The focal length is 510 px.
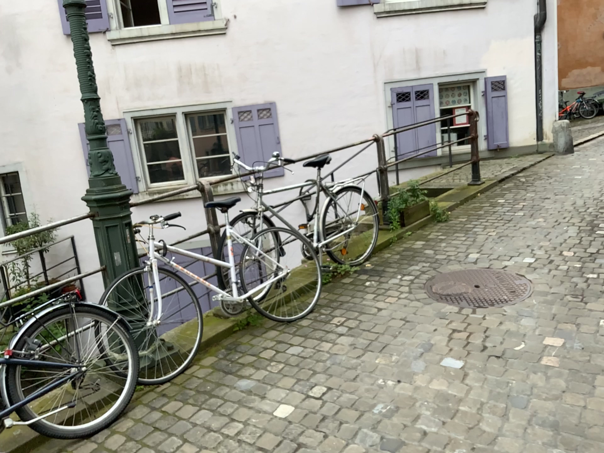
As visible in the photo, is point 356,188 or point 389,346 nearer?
point 389,346

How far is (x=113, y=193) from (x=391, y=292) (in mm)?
2011

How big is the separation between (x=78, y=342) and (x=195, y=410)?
2.26 ft

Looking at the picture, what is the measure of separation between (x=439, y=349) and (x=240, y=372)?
112 centimetres

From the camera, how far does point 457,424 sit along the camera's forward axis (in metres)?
2.18

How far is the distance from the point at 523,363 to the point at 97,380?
228 cm

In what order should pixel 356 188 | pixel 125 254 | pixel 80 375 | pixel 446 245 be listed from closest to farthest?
pixel 80 375 < pixel 125 254 < pixel 356 188 < pixel 446 245

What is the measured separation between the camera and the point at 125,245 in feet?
9.45

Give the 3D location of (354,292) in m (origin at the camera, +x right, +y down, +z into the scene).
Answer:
(0.43, 0.49, 3.78)

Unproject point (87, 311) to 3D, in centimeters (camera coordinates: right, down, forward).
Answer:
(-109, 44, 263)

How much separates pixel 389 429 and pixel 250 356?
1.07m

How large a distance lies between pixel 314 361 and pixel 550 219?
3.02 metres

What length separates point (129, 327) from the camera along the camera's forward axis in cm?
277

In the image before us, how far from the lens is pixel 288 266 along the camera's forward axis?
12.0 ft

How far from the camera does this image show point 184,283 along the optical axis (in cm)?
312

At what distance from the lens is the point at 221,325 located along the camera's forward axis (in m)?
3.44

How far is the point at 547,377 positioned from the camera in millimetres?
2422

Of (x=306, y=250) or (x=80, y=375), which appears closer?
(x=80, y=375)

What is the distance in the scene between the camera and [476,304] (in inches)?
129

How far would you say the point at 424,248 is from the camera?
14.8 feet

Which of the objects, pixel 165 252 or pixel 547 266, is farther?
pixel 547 266

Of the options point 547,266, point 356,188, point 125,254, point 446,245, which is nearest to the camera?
point 125,254

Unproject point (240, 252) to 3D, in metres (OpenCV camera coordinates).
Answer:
(-0.37, 0.17, 3.38)
